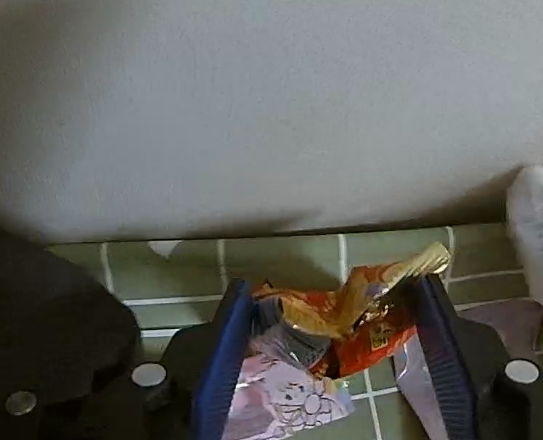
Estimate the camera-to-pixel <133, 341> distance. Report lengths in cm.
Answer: 13.6
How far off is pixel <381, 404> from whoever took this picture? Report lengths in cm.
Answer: 17.4
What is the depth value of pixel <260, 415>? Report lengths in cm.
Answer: 14.0
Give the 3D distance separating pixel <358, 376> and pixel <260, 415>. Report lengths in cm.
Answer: 5.4
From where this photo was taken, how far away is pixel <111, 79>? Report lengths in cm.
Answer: 8.8
